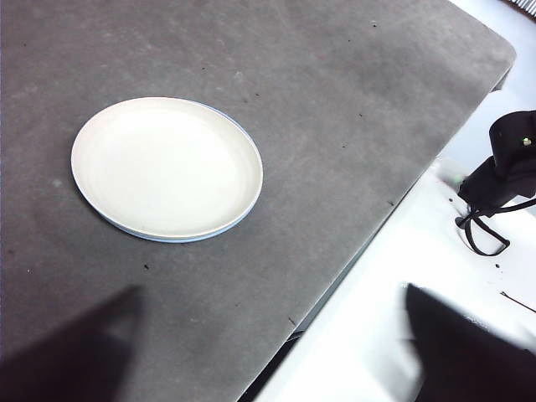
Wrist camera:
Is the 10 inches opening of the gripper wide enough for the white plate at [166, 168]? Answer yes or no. Yes
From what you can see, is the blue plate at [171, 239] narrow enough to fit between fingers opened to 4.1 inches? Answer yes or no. No
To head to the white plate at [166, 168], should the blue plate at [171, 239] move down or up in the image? up
